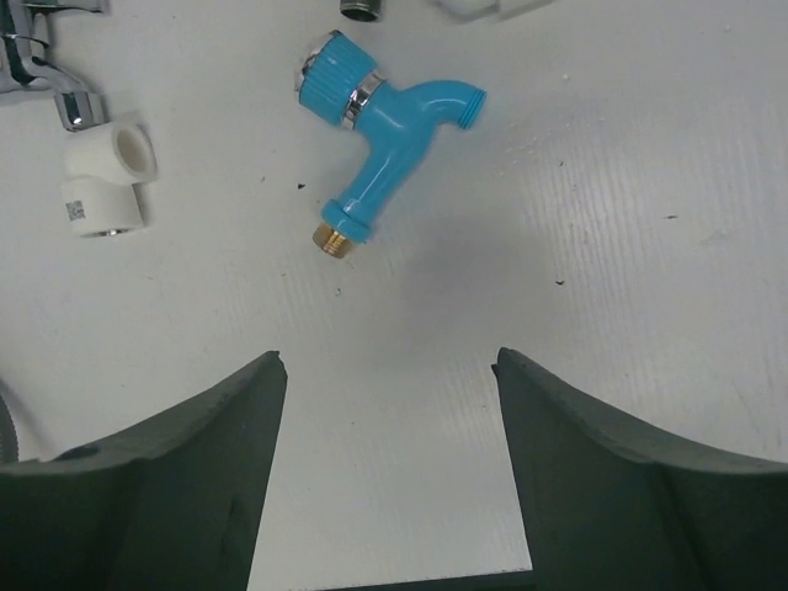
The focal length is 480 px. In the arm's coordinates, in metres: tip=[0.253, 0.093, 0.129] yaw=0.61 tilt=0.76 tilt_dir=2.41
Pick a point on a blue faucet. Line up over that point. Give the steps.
Blue faucet: at (340, 86)
Where the gripper would land: (438, 302)
Gap right in the picture ≈ -0.041 m
Gap up in the picture ≈ 0.104 m
Picture right, in the arm's axes = (cos(yaw), sin(yaw)) = (cos(0.61), sin(0.61)) = (0.820, 0.573)
Picture up, in the arm's axes = (-sin(yaw), cos(yaw)) = (-0.573, 0.820)
Move = gap right × picture right + gap up × picture up = -0.041 × (0.820, 0.573) + 0.104 × (-0.573, 0.820) = (-0.093, 0.062) m
New position = tip + move = (0.253, 0.093) + (-0.093, 0.062) = (0.160, 0.155) m
Distance to move = √((-0.093)² + 0.062²) = 0.112 m
Already lined up (within 0.02 m)? 0.112 ≥ 0.02, so no
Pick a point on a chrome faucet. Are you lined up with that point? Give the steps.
Chrome faucet: at (28, 70)
Where the gripper would land: (438, 302)
Gap right in the picture ≈ -0.229 m
Gap up in the picture ≈ 0.130 m
Picture right, in the arm's axes = (cos(yaw), sin(yaw)) = (cos(0.61), sin(0.61)) = (0.820, 0.573)
Picture up, in the arm's axes = (-sin(yaw), cos(yaw)) = (-0.573, 0.820)
Move = gap right × picture right + gap up × picture up = -0.229 × (0.820, 0.573) + 0.130 × (-0.573, 0.820) = (-0.262, -0.025) m
New position = tip + move = (0.253, 0.093) + (-0.262, -0.025) = (-0.009, 0.068) m
Distance to move = √((-0.262)² + (-0.025)²) = 0.263 m
Lined up (within 0.02 m)? 0.263 ≥ 0.02, so no
